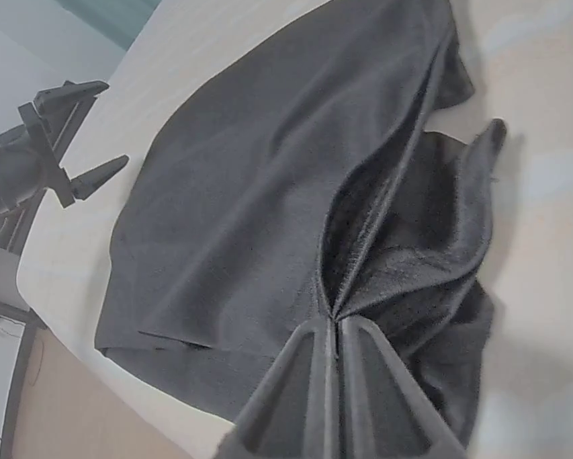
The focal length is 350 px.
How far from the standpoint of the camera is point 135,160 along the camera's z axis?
418mm

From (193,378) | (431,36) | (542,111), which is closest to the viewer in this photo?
(542,111)

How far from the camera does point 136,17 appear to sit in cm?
200.7

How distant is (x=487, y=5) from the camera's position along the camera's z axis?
13.2 cm

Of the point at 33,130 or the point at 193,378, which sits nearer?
the point at 193,378

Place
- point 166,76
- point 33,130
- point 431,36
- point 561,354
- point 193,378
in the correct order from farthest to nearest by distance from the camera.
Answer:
point 166,76 > point 33,130 > point 193,378 > point 431,36 > point 561,354

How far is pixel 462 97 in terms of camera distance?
0.127m

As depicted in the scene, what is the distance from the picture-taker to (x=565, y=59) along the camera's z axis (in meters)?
0.099

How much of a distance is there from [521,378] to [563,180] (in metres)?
0.064

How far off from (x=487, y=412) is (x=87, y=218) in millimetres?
531

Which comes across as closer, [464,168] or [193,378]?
[464,168]

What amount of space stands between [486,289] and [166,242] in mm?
194

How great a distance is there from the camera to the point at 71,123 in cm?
208.2

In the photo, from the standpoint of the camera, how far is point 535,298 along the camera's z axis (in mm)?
92

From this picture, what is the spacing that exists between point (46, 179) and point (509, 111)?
0.382 m

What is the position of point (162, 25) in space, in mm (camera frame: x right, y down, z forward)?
(-328, -491, 757)

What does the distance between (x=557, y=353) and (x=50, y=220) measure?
0.890 meters

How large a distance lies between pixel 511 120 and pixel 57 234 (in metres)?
0.724

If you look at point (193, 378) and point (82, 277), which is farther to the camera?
point (82, 277)

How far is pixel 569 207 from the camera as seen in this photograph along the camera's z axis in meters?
0.090

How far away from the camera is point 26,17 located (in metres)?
1.796

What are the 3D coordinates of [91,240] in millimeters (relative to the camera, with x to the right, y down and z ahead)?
(-254, 23, 435)

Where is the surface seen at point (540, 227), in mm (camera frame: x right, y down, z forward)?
(81, 3, 96)
